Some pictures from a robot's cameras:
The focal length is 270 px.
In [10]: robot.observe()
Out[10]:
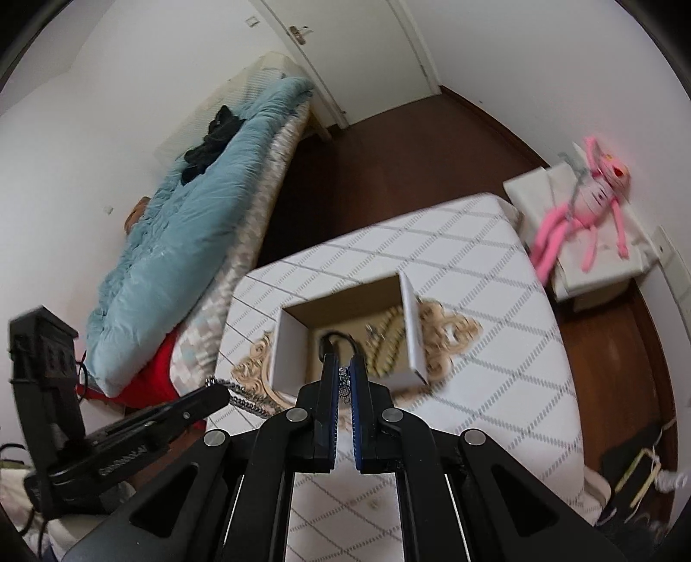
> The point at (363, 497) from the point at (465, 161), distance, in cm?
136.9 cm
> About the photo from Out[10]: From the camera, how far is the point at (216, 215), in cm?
62.9 cm
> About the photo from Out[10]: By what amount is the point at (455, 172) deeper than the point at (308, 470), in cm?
103.2 cm
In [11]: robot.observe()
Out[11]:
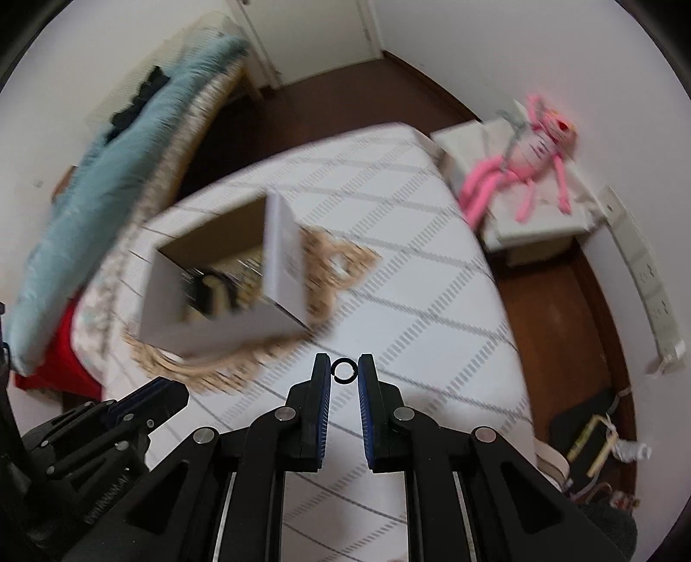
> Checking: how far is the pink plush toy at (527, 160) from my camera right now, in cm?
48.4 cm
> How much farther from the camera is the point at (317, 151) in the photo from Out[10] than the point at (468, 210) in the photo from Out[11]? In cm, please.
139.1 cm
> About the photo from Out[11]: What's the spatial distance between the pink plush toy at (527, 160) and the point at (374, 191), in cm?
51.0 cm
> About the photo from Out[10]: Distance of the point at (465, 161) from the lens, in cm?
110.5 cm
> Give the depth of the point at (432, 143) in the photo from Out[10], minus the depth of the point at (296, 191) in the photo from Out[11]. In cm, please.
96.9 cm
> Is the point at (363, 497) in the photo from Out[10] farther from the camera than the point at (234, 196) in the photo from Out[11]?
no
